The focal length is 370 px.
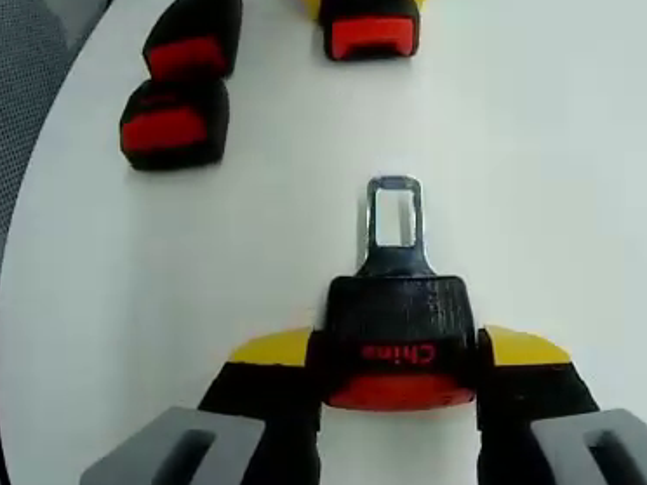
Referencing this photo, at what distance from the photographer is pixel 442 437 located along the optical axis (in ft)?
0.41

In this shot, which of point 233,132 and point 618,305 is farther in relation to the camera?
point 233,132

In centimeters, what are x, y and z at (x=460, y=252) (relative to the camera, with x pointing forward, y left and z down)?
(14.9, -5.7, 0.5)

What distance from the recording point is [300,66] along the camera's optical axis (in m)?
0.19

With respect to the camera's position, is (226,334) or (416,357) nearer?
(416,357)

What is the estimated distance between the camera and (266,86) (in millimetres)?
191

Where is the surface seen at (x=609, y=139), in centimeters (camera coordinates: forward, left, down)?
(16.2, -16.6, -5.4)

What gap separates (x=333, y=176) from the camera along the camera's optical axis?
0.17 meters

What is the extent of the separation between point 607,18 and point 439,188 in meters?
0.26

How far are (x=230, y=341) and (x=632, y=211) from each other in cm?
20.6

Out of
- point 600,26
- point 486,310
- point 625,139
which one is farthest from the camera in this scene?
point 600,26

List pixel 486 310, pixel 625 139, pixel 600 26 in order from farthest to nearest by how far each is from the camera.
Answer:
pixel 600 26
pixel 625 139
pixel 486 310

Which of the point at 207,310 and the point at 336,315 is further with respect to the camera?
the point at 207,310

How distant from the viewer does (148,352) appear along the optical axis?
0.476 feet

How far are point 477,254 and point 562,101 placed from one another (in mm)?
118

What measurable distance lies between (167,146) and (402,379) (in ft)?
0.45

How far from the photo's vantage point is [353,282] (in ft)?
0.43

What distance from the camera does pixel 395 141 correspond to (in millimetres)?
171

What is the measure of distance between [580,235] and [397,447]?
12.6cm

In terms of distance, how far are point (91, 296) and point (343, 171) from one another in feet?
0.46

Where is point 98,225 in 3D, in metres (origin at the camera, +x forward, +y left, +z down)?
(0.169, 0.119, -0.003)

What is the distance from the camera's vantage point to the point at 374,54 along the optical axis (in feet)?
0.60

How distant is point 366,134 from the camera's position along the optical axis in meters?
0.17
